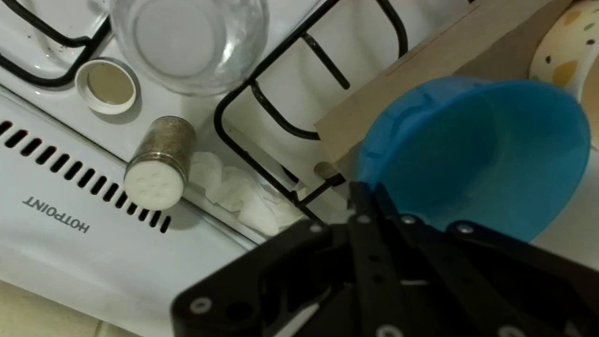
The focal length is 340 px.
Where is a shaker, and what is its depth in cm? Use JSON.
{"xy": [157, 172], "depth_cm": 23.6}
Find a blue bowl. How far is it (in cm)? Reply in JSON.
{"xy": [475, 149], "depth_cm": 20.7}
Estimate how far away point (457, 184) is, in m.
0.220
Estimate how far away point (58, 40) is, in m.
0.244
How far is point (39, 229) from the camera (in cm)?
24.5
